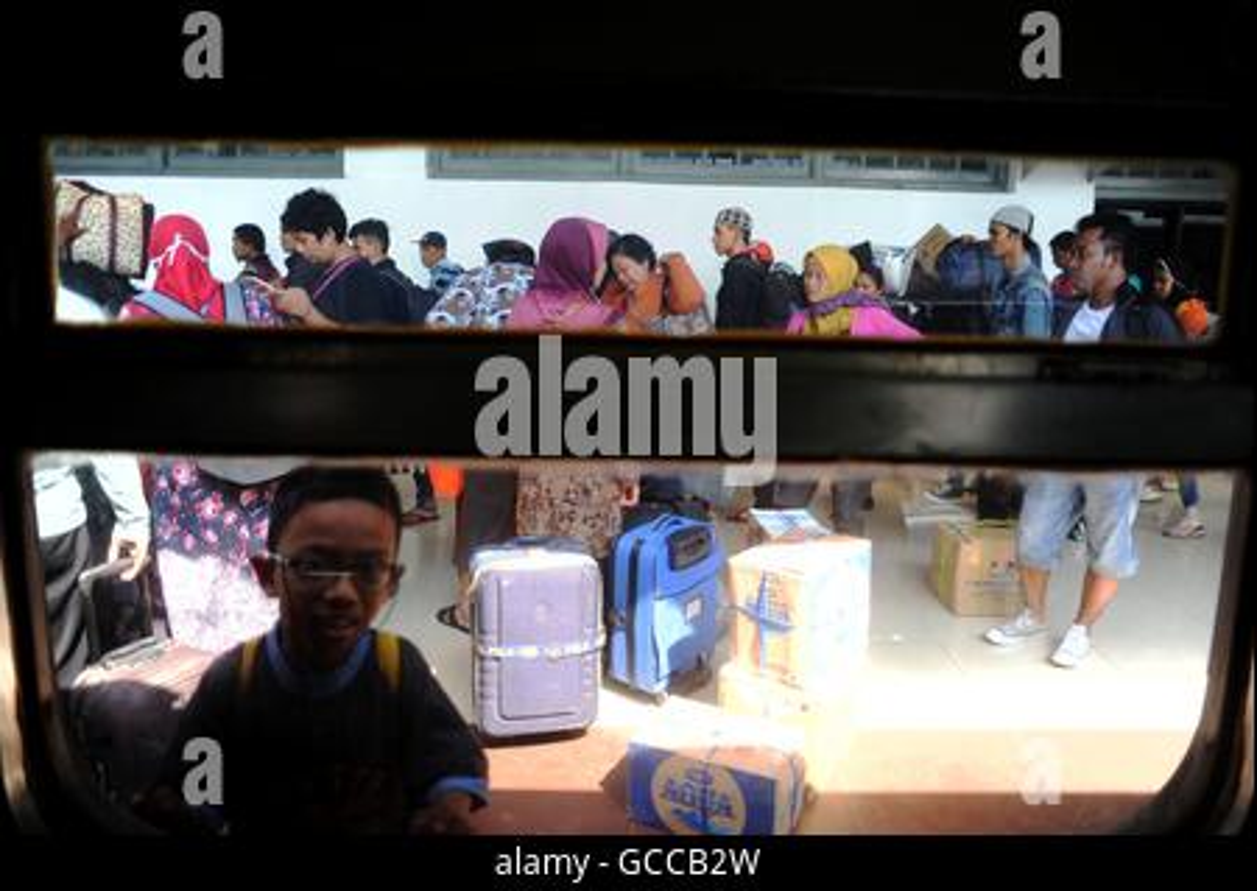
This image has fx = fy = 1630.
Question: How far is the man's eyeglasses from me, looking through this camera?
Answer: 5.4 ft or so.

Question: What is the real-world size of the man's eyeglasses at its longest?
Answer: Best guess, 0.4 ft.

